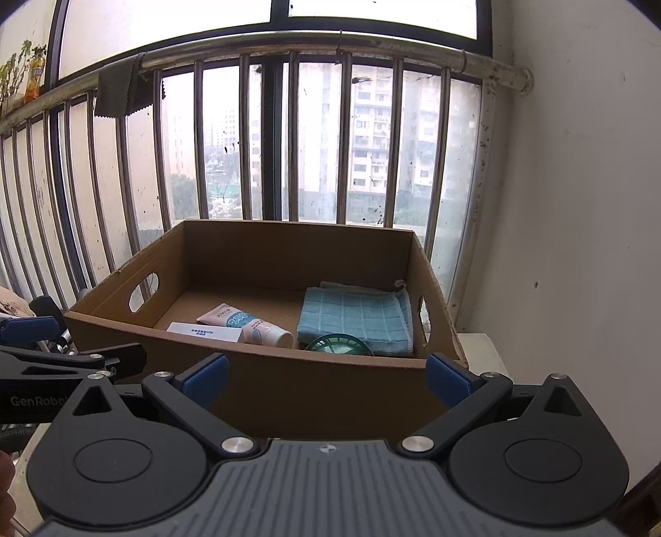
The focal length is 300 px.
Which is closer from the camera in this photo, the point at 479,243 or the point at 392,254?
the point at 392,254

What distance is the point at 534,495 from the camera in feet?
0.116

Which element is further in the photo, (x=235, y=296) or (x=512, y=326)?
(x=512, y=326)

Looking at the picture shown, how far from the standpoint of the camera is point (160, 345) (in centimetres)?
20.8

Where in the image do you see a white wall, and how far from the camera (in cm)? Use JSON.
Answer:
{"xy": [578, 207], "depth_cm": 42.8}

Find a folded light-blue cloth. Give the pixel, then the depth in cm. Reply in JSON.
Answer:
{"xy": [355, 316], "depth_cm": 43.1}

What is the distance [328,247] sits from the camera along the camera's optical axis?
0.454 metres

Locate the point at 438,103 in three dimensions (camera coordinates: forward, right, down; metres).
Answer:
(0.627, 0.274, -0.441)

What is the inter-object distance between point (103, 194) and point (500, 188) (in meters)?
1.127

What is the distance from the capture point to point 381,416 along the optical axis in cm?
22.3

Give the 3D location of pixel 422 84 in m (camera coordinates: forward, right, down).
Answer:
(0.610, 0.232, -0.481)

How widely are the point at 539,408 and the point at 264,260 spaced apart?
0.443m

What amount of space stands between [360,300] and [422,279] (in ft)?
0.389

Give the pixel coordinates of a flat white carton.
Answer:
(205, 331)

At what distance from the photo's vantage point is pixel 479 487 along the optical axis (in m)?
0.041

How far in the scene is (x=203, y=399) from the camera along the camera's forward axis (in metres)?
0.097

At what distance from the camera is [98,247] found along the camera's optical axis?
78.8cm

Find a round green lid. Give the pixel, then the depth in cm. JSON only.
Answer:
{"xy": [339, 344], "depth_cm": 34.5}

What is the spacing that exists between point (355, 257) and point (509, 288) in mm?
488

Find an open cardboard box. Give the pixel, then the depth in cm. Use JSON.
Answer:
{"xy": [289, 384], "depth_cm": 21.2}

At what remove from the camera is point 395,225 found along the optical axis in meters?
0.783
